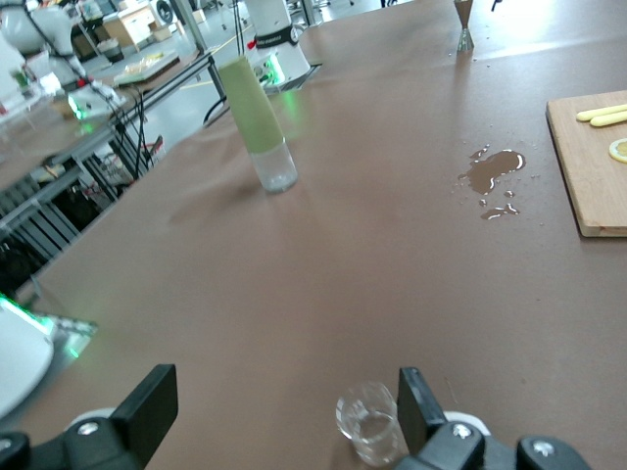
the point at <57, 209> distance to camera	1418 mm
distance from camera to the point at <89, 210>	1534 mm
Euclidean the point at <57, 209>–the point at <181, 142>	725 mm
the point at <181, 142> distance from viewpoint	1049 mm
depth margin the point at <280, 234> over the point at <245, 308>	100 mm
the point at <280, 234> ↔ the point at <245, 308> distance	147 mm
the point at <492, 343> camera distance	378 mm
